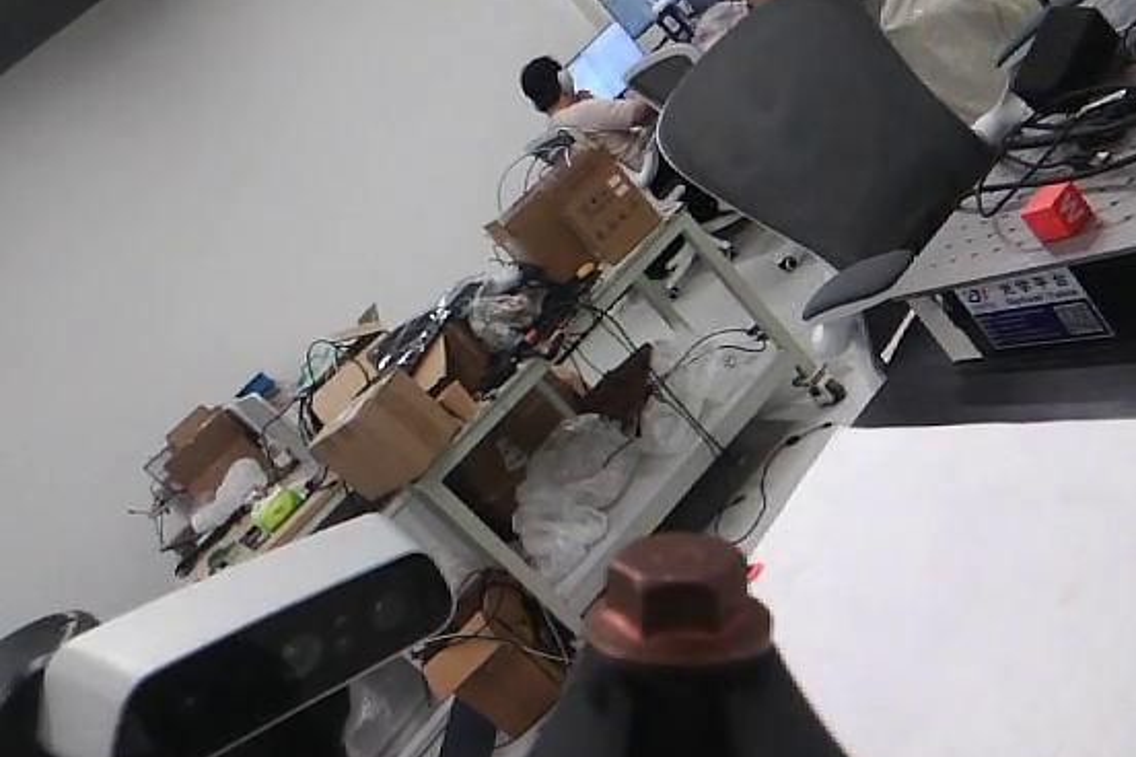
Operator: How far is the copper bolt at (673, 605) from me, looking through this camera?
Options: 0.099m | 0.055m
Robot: 0.099m
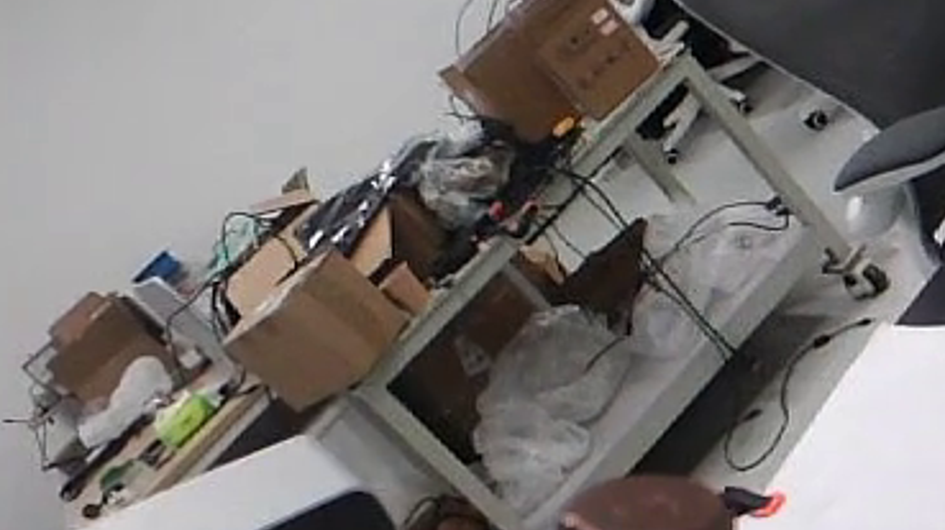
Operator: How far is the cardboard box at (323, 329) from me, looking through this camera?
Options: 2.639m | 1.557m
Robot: 2.639m
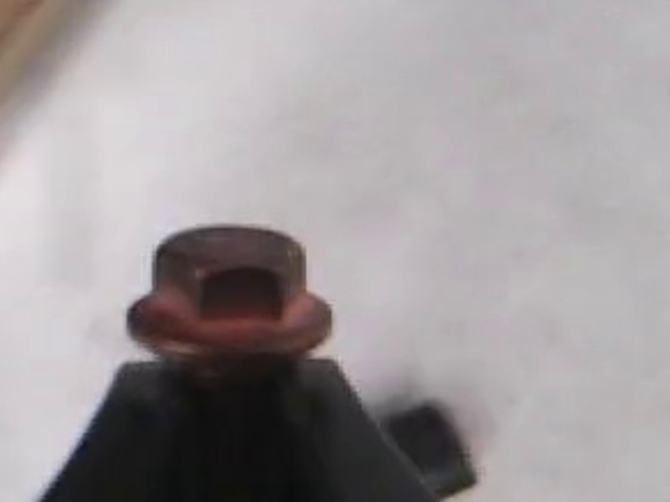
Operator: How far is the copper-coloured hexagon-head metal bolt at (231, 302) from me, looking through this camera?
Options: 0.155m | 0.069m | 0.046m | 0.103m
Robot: 0.103m
